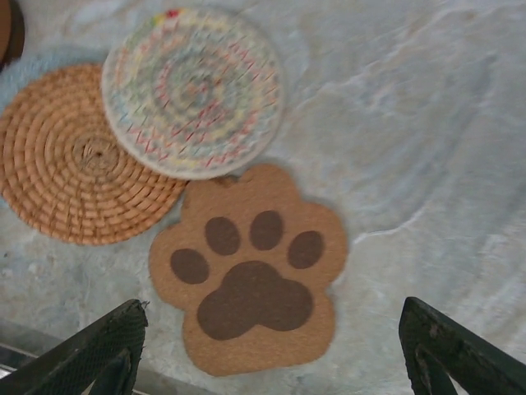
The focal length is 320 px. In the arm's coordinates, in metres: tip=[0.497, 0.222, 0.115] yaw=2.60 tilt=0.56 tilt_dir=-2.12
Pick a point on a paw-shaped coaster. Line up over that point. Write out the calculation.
Paw-shaped coaster: at (251, 272)
Spot straight below the gripper: (271, 274)
Error right in the picture ~ -0.012 m
Error up in the picture ~ 0.001 m
Picture right, in the arm's axes = (cos(yaw), sin(yaw)) = (cos(2.60), sin(2.60)) = (-0.857, 0.516)
Picture up, in the arm's axes = (-sin(yaw), cos(yaw)) = (-0.516, -0.857)
Move = error right * picture right + error up * picture up = -0.012 * (-0.857, 0.516) + 0.001 * (-0.516, -0.857) = (0.010, -0.007) m
Target = tip + move = (0.497, 0.222) + (0.010, -0.007) = (0.507, 0.215) m
Distance to move = sqrt(0.010**2 + (-0.007)**2) = 0.012 m
Lined up already (within 0.02 m)? 0.012 < 0.02, so yes
